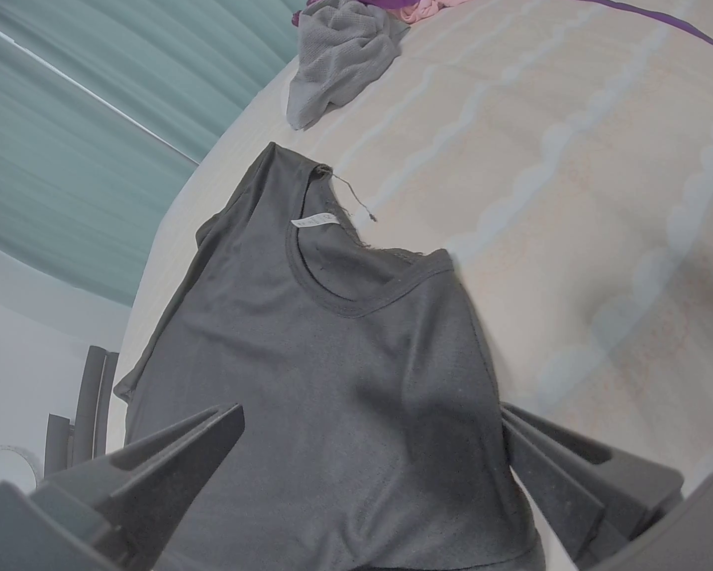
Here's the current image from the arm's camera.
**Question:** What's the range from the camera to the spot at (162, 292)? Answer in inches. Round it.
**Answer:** 20in

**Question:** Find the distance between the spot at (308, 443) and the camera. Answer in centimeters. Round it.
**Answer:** 14cm

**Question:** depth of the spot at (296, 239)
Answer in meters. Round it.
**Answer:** 0.21m

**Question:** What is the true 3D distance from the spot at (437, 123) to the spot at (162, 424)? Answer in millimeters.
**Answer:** 464mm

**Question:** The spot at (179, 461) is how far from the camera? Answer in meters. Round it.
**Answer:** 0.05m

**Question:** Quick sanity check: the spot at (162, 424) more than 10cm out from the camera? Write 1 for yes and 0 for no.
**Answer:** 1

